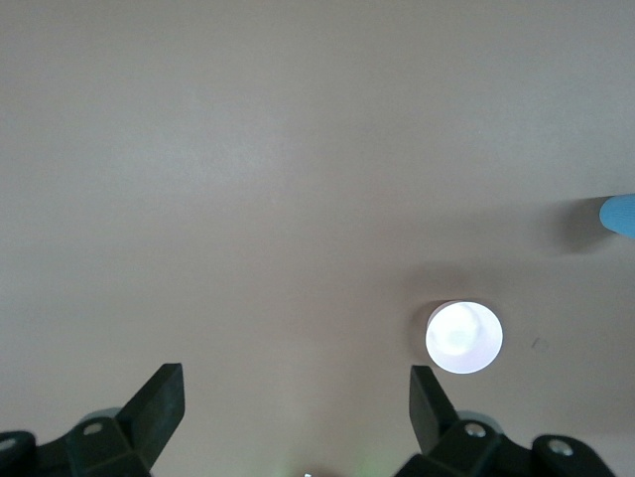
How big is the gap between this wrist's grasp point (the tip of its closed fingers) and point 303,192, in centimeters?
47.4

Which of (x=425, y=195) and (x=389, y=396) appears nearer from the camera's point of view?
(x=425, y=195)

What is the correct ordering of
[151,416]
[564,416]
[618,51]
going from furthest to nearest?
[564,416], [618,51], [151,416]

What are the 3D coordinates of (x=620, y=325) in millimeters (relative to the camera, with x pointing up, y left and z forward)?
(-136, -493, 626)

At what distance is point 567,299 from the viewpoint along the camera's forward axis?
2.045 ft

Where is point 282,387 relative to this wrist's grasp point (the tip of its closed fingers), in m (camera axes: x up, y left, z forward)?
(-0.190, 0.057, 0.507)

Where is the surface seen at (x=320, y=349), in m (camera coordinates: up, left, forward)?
(-0.182, -0.001, 0.657)

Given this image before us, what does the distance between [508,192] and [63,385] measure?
2.751 feet

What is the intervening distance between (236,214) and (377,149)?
0.812 feet

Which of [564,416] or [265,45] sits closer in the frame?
[265,45]

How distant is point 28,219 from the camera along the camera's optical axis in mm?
644

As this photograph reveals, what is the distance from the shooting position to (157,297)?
656 mm

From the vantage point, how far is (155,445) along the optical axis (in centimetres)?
12.4

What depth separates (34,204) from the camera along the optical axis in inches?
25.18

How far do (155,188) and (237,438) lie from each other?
0.464 metres

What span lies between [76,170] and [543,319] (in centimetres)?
80.7

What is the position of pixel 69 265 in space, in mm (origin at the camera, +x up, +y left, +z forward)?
(-39, 430, 654)

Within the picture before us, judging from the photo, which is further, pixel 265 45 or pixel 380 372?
pixel 380 372

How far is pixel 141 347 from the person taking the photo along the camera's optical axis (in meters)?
0.672

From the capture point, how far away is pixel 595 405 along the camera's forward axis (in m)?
0.650

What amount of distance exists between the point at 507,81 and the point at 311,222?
366 millimetres

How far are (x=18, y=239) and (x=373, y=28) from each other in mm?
679

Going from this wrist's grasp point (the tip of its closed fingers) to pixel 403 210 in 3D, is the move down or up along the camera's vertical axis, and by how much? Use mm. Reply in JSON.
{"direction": "up", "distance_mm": 114}

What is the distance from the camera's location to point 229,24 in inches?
22.80

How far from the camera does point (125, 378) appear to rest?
0.683 m

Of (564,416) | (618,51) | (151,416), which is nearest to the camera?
(151,416)

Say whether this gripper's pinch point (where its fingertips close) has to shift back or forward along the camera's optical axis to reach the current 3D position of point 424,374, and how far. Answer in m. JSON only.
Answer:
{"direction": "back", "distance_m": 0.026}
